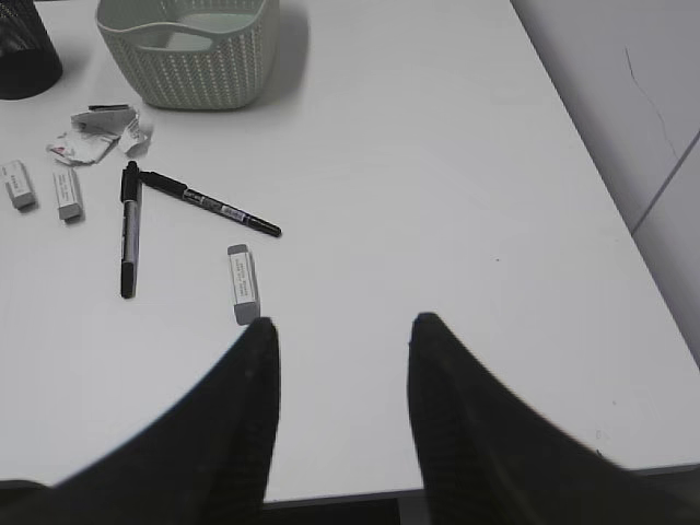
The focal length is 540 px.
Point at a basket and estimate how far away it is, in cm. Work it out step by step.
Position in the image: (188, 54)
Endpoints: (113, 54), (273, 54)
Size in the image = 273 - 113 = 160 px
Actual size ~ 14.3 cm
Distance from the camera = focal length * actual size / size in the image = 540 * 14.3 / 160 = 48.3 cm
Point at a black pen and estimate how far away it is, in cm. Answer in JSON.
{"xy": [151, 179], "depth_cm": 46.4}
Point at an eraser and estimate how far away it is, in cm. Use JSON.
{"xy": [15, 177], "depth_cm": 45.9}
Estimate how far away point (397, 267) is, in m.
0.415
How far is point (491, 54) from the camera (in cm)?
58.6
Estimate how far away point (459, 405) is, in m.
0.082
